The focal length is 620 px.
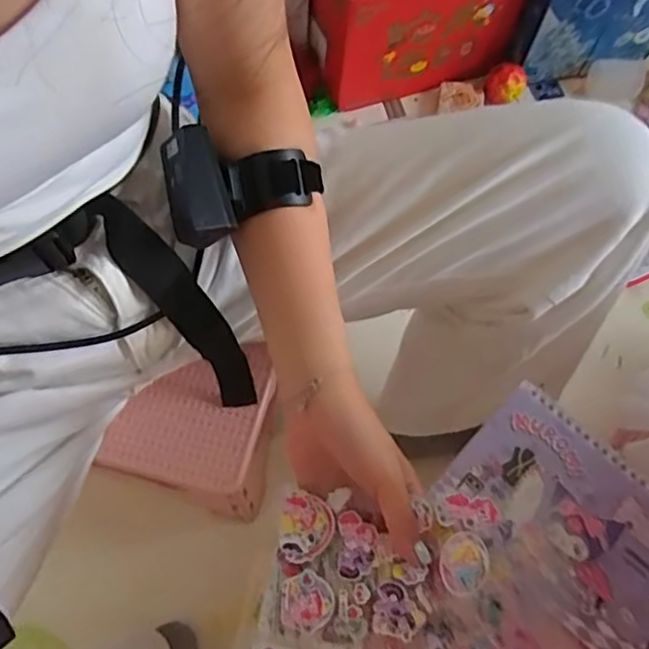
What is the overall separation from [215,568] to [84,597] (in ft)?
0.457

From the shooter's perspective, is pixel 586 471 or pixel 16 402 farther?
pixel 586 471

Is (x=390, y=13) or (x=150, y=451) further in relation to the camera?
(x=390, y=13)

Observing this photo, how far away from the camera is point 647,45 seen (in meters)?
1.054

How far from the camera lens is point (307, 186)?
395 mm

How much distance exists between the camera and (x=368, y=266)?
0.472 metres

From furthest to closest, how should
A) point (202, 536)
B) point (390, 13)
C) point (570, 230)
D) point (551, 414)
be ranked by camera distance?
point (390, 13)
point (202, 536)
point (551, 414)
point (570, 230)

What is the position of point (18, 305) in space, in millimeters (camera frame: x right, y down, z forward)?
(-181, -12, 364)

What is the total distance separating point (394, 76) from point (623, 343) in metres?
0.509

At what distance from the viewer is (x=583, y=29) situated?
3.035ft

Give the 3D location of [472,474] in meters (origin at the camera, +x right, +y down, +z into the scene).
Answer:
(0.115, 0.116, 0.493)

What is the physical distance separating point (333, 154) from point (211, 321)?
15.8 centimetres

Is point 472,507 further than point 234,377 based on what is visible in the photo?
No

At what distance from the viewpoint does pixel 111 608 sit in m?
0.663

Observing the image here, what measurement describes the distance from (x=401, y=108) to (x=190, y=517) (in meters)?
0.683

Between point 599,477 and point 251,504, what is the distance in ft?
1.240

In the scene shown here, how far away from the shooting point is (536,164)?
455 mm

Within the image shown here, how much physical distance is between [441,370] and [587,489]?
0.173 m

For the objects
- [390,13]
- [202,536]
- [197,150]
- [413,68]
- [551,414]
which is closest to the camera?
[197,150]

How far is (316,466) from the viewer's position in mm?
401

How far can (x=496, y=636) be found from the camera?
368 mm

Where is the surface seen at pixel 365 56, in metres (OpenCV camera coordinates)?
(0.059, -0.388, 0.887)

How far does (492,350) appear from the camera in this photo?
56.5cm
